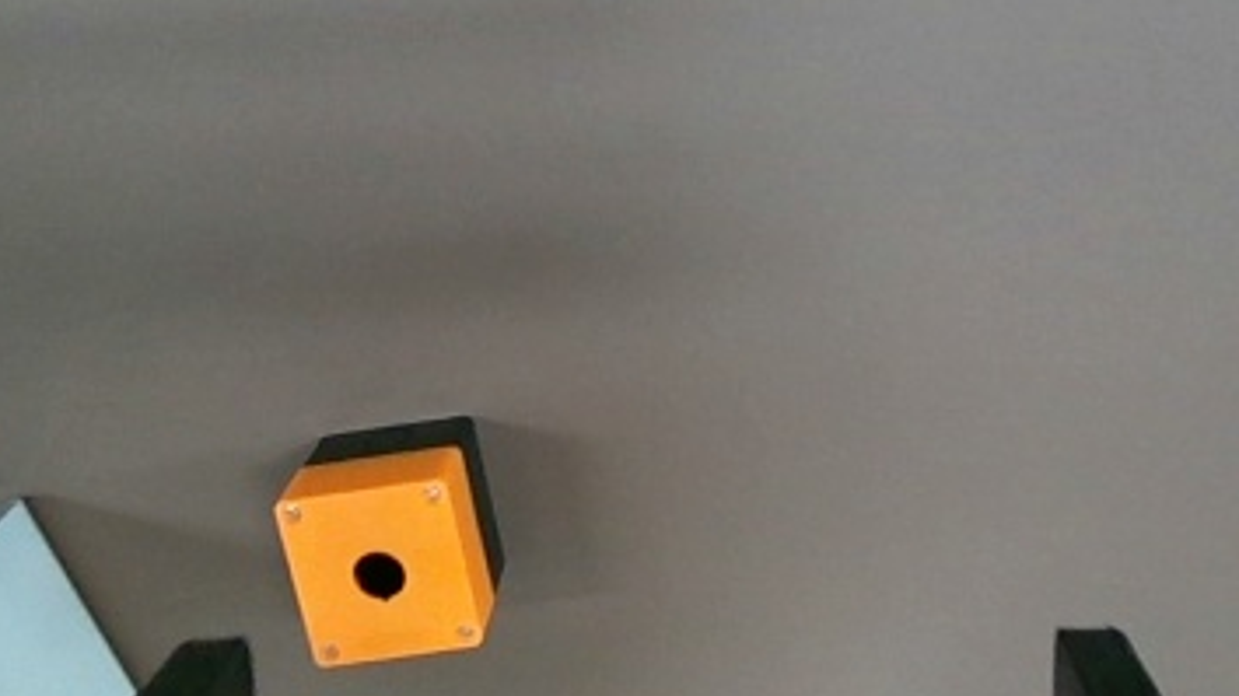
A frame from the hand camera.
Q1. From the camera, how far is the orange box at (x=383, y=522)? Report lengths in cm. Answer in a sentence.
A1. It's 56.1 centimetres away.

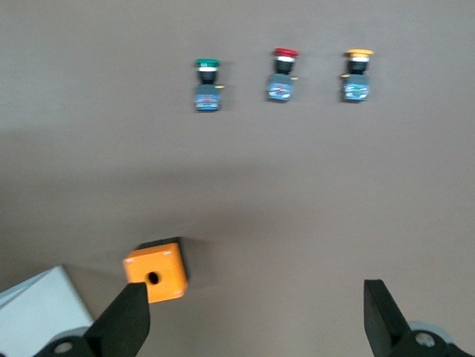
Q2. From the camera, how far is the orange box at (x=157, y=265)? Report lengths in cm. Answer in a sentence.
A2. It's 56.5 centimetres away.

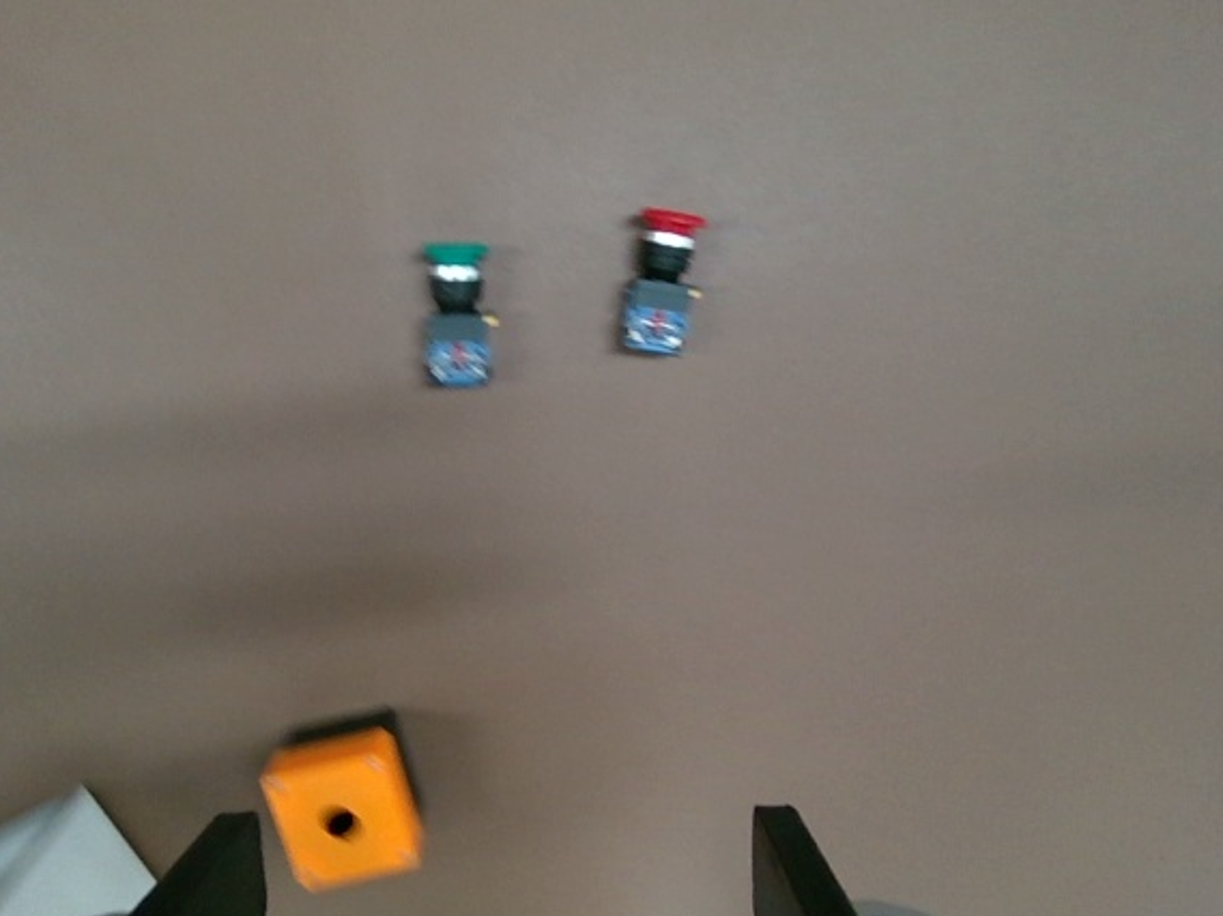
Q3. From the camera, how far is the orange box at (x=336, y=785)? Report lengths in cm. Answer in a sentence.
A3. It's 49.9 centimetres away.

